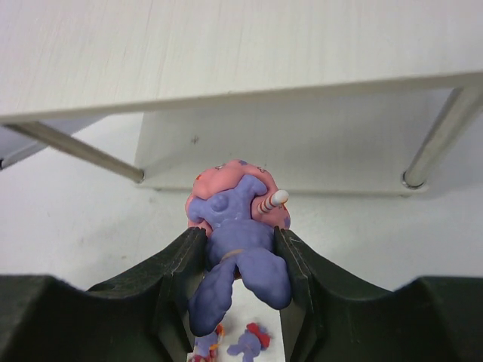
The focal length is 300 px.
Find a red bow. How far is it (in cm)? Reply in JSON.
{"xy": [264, 338], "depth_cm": 45.6}
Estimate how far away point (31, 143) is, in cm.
79.4
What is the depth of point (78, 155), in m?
0.43
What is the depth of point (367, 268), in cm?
45.3
